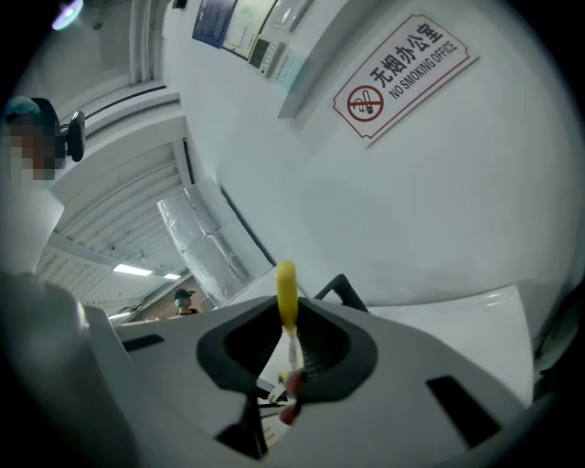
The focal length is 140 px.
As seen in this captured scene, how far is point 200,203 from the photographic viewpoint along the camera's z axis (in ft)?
2.252

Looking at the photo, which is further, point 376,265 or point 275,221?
point 275,221

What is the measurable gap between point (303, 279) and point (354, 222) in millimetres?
396

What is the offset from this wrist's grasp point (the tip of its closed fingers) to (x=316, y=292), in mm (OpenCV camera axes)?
(113, 218, 471)

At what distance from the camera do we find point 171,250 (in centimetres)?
285.5

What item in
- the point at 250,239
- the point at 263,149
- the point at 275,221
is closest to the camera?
the point at 263,149

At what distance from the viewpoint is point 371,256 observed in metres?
0.309

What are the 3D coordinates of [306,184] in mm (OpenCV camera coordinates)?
(36, -123, 350)

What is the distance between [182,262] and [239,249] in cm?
478.4

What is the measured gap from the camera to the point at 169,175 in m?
1.406

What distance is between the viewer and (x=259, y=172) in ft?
1.527

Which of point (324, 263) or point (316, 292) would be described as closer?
point (324, 263)

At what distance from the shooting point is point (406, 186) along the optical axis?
0.192m

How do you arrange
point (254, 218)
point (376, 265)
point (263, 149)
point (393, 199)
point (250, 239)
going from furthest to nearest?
point (250, 239)
point (254, 218)
point (263, 149)
point (376, 265)
point (393, 199)

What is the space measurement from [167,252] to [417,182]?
4317mm

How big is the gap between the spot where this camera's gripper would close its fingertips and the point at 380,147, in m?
0.267

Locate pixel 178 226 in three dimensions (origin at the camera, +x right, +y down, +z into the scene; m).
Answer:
(-0.595, -0.025, 0.599)

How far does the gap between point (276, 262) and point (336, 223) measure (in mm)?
478

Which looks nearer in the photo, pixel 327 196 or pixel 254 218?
pixel 327 196

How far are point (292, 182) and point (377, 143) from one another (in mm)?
242

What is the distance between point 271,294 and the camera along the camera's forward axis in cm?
61.6

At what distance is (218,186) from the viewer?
832mm

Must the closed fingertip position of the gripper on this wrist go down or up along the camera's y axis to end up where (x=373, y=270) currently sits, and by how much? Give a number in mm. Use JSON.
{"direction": "down", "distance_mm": 48}

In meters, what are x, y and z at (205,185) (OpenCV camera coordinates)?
(-0.531, -0.279, 0.732)

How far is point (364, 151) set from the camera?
0.709 feet

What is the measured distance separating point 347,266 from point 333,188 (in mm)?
225

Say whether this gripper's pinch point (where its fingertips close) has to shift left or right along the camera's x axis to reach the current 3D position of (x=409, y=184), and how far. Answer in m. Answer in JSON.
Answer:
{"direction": "right", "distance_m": 0.205}
